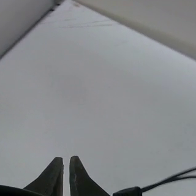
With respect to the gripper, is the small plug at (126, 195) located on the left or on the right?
right
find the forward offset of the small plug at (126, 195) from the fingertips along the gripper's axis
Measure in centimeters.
12.9
